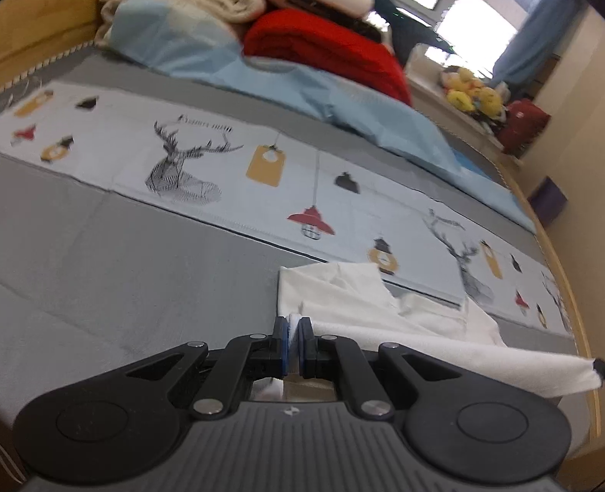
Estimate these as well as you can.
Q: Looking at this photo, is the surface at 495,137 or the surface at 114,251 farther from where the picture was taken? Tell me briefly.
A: It would be the surface at 495,137.
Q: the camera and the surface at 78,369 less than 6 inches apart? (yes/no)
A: No
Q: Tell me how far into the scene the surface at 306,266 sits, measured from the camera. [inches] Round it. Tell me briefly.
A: Roughly 16 inches.
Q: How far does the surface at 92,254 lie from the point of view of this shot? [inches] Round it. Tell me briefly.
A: 11 inches.
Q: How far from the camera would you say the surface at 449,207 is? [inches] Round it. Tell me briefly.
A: Depth: 29 inches.
